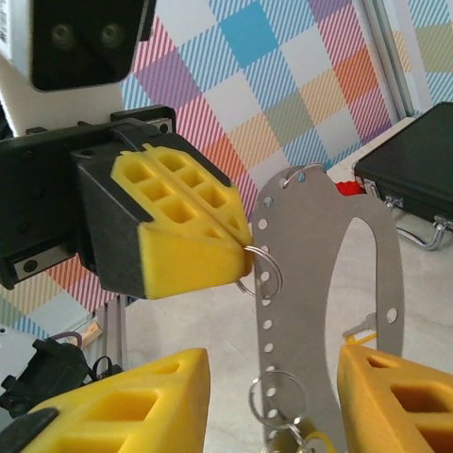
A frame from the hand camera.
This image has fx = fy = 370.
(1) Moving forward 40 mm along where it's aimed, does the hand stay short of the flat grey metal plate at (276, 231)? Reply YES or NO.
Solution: YES
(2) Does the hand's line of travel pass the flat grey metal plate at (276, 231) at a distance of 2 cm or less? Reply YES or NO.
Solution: YES
